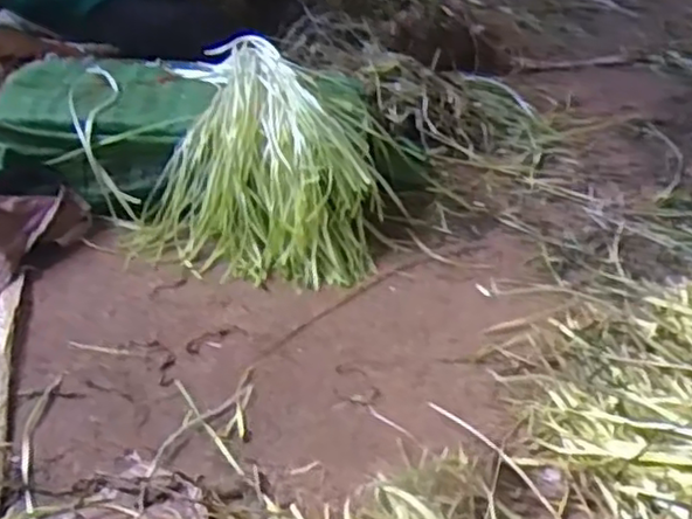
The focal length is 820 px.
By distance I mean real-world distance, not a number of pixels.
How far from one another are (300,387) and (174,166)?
45.3 cm

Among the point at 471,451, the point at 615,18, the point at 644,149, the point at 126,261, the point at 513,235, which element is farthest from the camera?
the point at 615,18

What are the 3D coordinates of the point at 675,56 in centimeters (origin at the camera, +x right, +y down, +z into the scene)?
(92.6, -57.1, 230.0)

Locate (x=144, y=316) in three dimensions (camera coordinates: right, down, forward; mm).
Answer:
(-288, 81, 1161)

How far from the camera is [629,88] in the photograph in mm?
2106

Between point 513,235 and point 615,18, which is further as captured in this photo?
point 615,18

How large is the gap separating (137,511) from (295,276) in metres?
0.497

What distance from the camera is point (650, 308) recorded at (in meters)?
1.183

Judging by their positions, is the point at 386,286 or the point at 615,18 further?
the point at 615,18

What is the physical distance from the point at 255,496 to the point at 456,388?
318mm

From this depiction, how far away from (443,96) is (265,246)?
25.54 inches

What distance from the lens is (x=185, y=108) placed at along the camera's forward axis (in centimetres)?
145.5

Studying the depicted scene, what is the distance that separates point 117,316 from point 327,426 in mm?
352

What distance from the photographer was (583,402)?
1.015 meters

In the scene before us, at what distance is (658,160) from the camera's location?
1718 millimetres

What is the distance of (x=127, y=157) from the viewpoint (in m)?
1.327

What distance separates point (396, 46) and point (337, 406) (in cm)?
108.8

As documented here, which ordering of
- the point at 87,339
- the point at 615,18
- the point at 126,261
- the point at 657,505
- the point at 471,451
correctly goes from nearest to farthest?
the point at 657,505, the point at 471,451, the point at 87,339, the point at 126,261, the point at 615,18

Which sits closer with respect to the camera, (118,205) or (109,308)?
(109,308)

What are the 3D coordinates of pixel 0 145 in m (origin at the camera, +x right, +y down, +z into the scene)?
(-0.566, -0.187, 1.326)

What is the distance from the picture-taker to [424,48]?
1926 millimetres

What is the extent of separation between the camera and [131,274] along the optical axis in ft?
4.028

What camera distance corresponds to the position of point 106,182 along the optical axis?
1.306 meters
